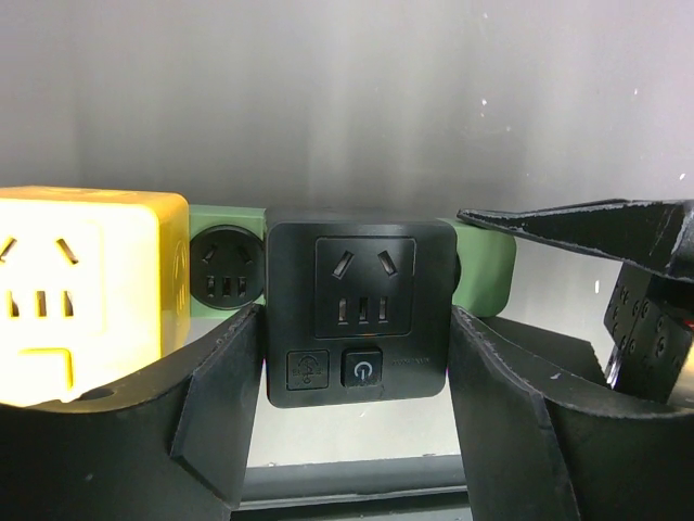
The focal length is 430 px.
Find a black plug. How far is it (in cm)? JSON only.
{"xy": [362, 282], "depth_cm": 12.7}
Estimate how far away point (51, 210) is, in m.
0.112
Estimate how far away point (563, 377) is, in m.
0.085
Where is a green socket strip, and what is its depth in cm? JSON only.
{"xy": [485, 252], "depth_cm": 20.3}
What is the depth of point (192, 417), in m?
0.082
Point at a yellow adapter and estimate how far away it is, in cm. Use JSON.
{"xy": [94, 306], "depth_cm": 11.8}
